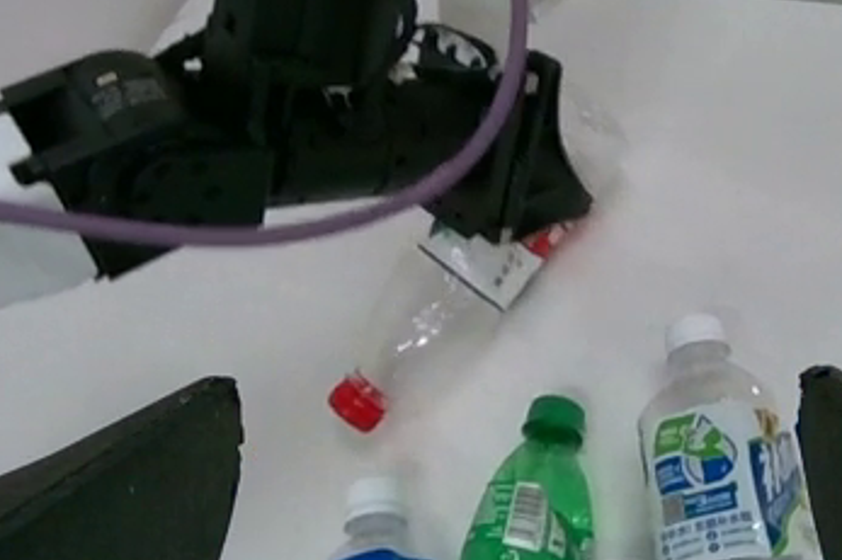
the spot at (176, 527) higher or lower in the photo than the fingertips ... lower
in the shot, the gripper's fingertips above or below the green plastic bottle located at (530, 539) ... above
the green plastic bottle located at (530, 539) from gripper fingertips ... 0.302 meters
